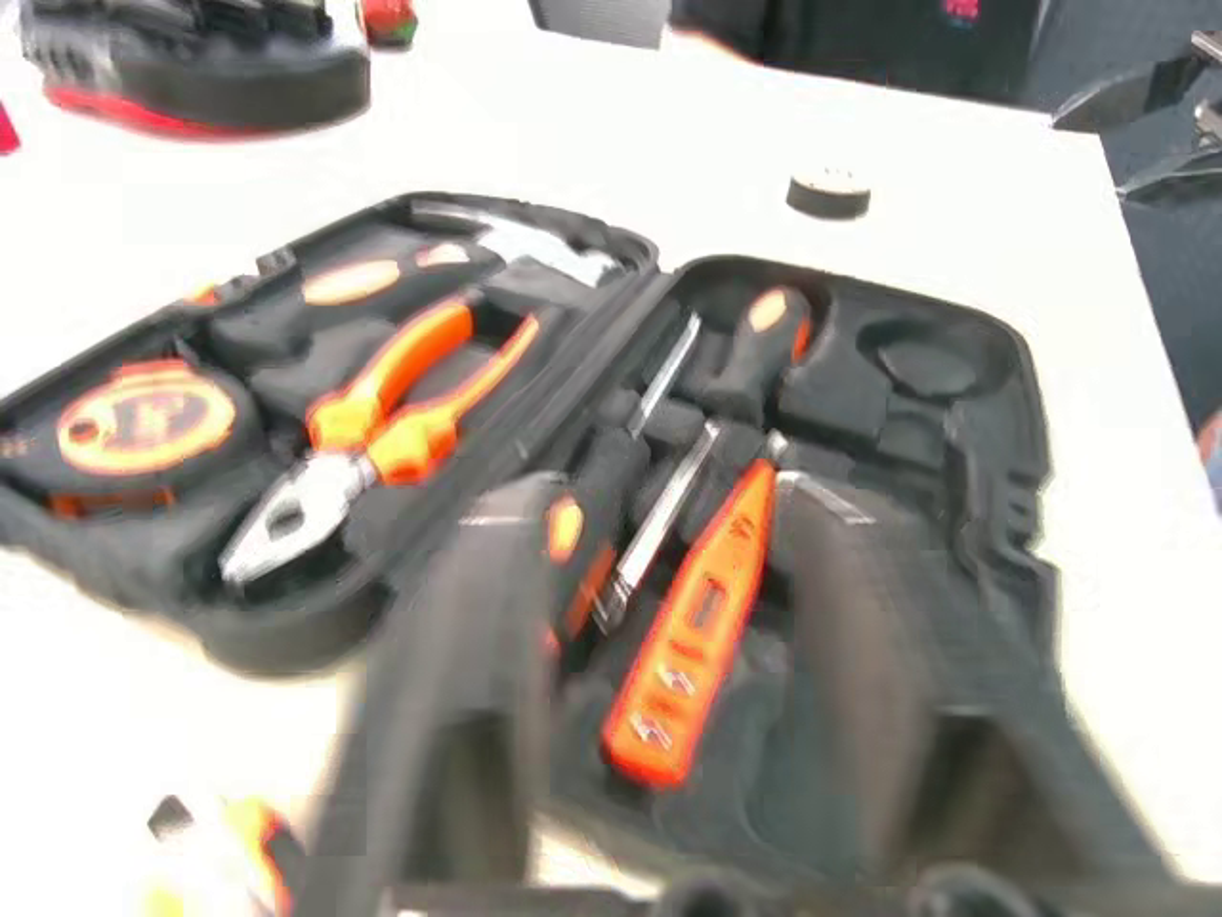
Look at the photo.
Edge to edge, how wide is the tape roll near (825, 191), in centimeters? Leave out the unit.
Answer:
4.7
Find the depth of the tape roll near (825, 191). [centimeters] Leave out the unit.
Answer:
43.9
